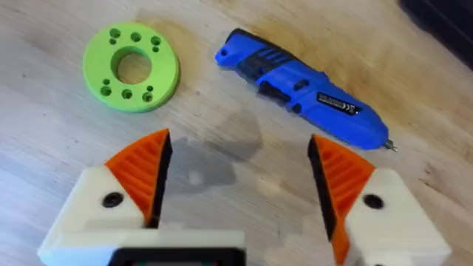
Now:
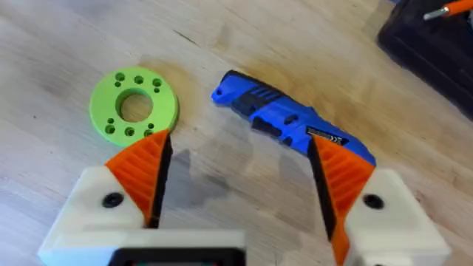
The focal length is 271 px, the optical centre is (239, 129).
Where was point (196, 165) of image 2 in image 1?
[199, 132]
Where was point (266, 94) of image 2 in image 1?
[274, 56]
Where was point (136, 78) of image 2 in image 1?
[132, 35]
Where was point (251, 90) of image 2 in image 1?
[258, 52]
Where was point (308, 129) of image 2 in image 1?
[319, 96]
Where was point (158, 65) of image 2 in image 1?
[157, 21]
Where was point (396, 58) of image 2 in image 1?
[418, 20]
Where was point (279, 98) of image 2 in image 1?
[289, 61]
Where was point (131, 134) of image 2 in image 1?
[128, 96]
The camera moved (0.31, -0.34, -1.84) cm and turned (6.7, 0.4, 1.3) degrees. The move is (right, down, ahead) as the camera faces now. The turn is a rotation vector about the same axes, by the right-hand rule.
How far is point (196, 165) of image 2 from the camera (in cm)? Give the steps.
In image 1: (199, 132)
Lens distortion: small
Corrected for the turn = (199, 132) rotated by (-6.7, -0.4, -1.3) degrees = (197, 165)
Disparity in x = 197 - 196 = 1 px, too small to triangulate
Depth by eye ~ 30.8 cm
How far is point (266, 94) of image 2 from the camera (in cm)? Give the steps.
In image 1: (274, 56)
Lens distortion: small
Corrected for the turn = (274, 56) rotated by (-6.7, -0.4, -1.3) degrees = (270, 88)
Disparity in y = 88 - 94 = -6 px, too small to triangulate
Depth by eye ~ 29.6 cm
